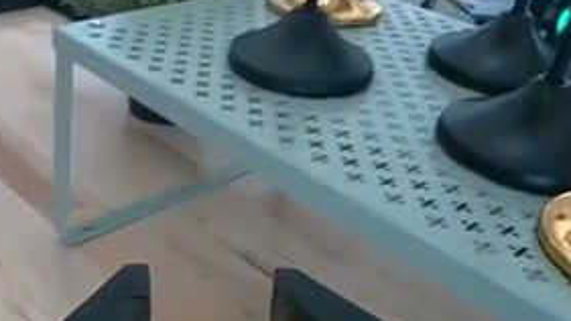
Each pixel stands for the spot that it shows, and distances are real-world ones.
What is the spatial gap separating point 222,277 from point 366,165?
0.529ft

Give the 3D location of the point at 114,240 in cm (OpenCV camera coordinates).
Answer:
(-10.5, 4.9, 39.6)

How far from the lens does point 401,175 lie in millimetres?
247

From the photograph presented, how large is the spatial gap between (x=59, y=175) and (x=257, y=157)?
164 millimetres

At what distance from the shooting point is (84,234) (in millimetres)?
393

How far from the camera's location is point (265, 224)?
0.44m

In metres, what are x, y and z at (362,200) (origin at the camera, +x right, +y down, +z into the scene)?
(0.024, 0.013, 0.228)

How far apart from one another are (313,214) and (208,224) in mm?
73

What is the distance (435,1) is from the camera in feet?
12.15

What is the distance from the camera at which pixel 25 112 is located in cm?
51.9

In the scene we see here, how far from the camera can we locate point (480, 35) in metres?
0.34

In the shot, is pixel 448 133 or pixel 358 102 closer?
pixel 448 133

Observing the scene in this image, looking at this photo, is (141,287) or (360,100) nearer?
(141,287)

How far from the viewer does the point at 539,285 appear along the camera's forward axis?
204 mm

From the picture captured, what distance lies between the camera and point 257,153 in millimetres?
252

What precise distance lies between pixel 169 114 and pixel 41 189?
0.632 ft

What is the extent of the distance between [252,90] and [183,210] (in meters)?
0.16

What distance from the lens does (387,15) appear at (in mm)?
414

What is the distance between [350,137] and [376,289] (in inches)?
6.12

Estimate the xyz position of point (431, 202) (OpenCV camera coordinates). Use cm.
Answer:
(4.7, 1.4, 23.4)

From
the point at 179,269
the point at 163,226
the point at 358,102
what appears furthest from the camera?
the point at 163,226

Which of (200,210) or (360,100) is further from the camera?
(200,210)

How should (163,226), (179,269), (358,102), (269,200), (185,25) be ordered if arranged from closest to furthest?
(358,102)
(185,25)
(179,269)
(163,226)
(269,200)
